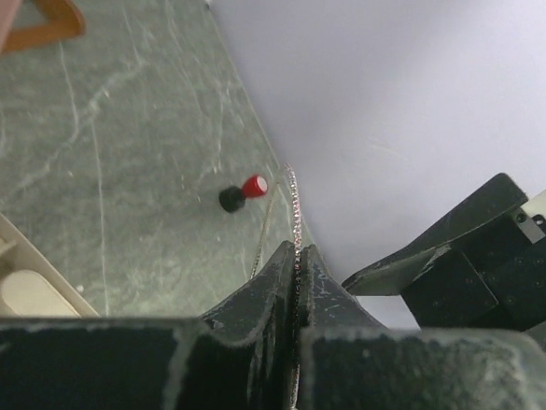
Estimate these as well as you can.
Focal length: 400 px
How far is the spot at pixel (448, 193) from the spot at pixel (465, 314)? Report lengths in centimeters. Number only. 55.8
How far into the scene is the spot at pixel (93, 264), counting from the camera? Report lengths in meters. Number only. 0.459
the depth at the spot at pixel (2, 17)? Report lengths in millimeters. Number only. 235
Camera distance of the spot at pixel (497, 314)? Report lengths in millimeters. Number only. 218
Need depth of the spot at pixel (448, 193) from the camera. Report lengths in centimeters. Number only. 73.4
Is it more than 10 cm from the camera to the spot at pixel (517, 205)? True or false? true
